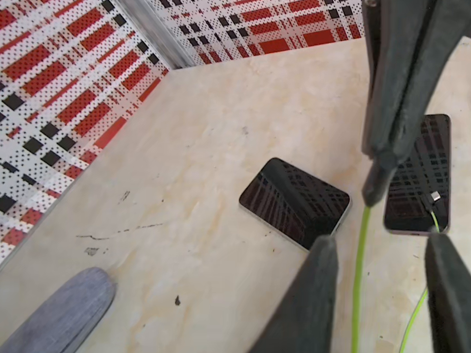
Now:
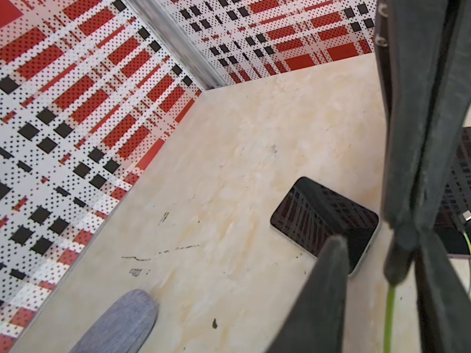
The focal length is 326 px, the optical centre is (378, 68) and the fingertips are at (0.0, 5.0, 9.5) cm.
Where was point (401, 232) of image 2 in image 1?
[382, 157]
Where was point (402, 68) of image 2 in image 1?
[392, 18]
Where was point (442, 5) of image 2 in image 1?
out of view
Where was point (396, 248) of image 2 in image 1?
[376, 170]
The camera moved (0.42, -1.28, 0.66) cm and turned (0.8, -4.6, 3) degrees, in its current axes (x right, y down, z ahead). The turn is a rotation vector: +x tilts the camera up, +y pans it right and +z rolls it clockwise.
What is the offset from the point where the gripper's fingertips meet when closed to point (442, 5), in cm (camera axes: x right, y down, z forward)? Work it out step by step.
Same point in image 1: out of view, so can't triangulate
Depth by eye: about 9.5 cm
Right of the camera = (x - centre x) * depth / focal length = (442 - 378) * 9.5 / 326 = 1.9 cm
Down from the camera = (y - centre y) * depth / focal length = (5 - 68) * 9.5 / 326 = -1.8 cm
From the fingertips = (right, down, depth) - fingertips = (1.9, -1.8, 9.5) - (0.0, 5.0, 9.5) = (1.9, -6.8, 0.0) cm
Between the fingers? no
